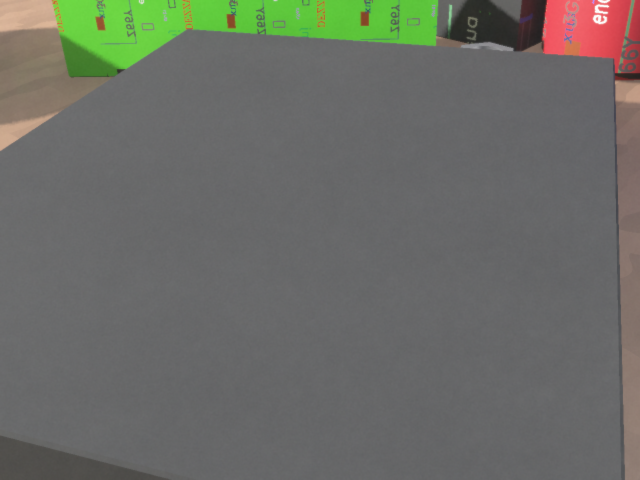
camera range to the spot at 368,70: 309 mm.
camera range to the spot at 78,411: 148 mm.
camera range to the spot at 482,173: 228 mm.
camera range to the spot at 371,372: 155 mm.
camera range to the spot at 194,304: 177 mm.
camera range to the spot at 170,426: 144 mm.
